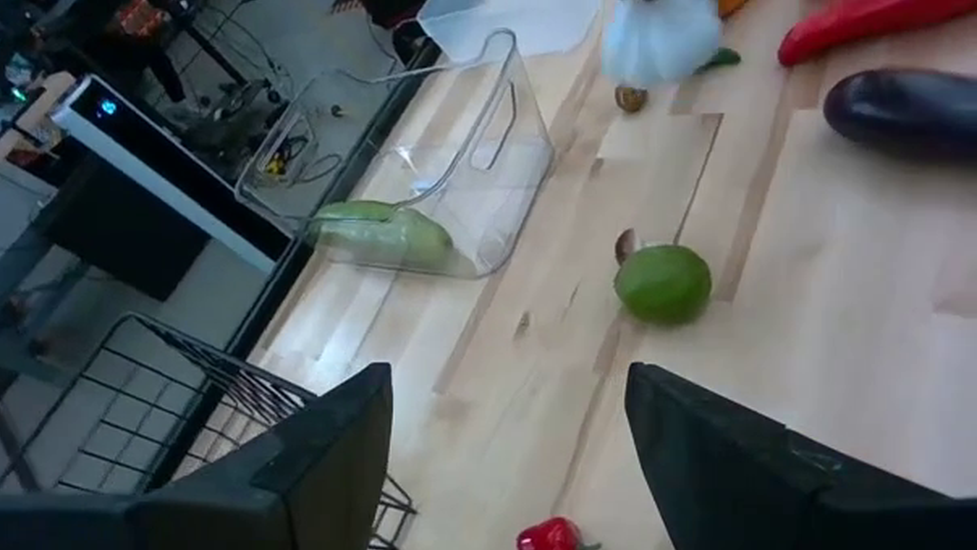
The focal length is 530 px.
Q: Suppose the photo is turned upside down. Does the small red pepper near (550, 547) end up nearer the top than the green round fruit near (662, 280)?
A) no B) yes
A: B
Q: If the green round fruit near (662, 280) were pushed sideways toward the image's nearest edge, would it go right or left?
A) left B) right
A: B
